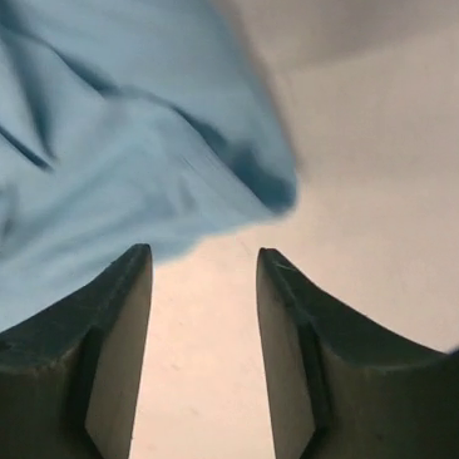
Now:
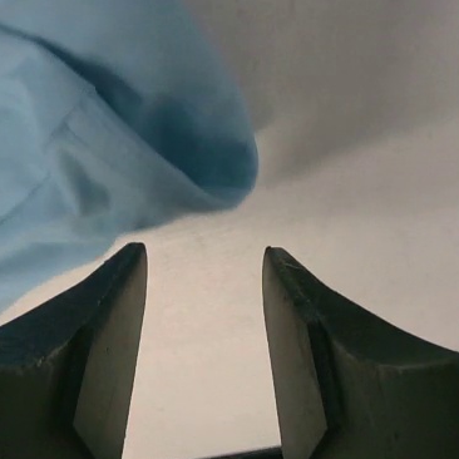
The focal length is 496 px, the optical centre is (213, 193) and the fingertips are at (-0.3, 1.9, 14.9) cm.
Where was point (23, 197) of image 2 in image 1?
[142, 206]
